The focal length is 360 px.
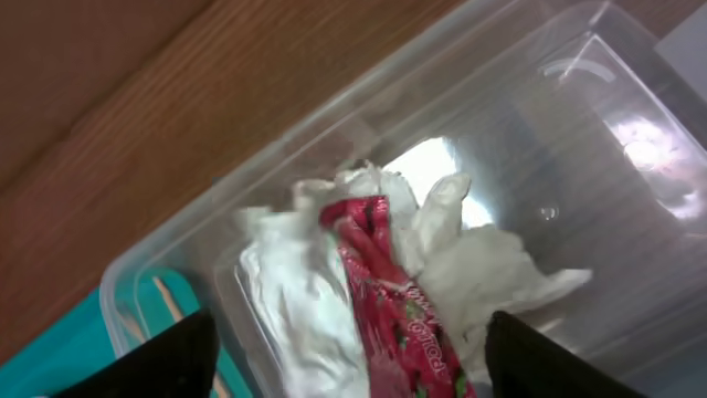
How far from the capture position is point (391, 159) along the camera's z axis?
245 mm

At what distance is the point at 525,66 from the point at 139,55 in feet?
0.992

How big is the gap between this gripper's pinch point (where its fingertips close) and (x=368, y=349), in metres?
0.120

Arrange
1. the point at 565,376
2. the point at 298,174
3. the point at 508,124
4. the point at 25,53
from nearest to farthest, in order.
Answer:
1. the point at 565,376
2. the point at 298,174
3. the point at 508,124
4. the point at 25,53

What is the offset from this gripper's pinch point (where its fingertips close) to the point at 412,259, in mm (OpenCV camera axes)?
(36, 1, 114)

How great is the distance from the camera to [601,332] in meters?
0.205

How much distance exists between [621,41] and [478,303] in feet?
0.584

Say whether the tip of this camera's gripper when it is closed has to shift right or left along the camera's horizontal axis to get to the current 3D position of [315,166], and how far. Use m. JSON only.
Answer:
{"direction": "left", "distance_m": 0.020}

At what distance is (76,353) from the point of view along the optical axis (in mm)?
305

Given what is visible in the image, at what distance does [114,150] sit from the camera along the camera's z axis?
1.048 feet

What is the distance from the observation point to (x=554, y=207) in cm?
21.6

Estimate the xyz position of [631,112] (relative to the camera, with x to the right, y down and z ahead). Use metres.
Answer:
(0.165, -0.050, 0.209)

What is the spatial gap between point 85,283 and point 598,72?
0.428 metres

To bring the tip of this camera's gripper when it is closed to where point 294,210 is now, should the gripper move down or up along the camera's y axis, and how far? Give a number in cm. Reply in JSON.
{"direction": "up", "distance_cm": 2.7}

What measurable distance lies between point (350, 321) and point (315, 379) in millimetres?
45

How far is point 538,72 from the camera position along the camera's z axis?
0.225 meters

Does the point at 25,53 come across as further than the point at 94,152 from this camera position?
No

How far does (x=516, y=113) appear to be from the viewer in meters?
0.226

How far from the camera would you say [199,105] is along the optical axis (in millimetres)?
300

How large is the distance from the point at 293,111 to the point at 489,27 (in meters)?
0.147

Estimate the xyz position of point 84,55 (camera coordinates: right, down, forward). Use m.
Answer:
(-0.206, -0.110, 0.276)

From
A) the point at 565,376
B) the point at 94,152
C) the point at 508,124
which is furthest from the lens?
the point at 94,152

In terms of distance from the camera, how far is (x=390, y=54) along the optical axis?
259 mm

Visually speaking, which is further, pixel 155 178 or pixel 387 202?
pixel 155 178

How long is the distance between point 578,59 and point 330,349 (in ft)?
0.785

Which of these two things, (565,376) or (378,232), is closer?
(565,376)

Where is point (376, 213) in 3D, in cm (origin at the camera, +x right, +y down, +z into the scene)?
(1.6, 1.0, 21.7)
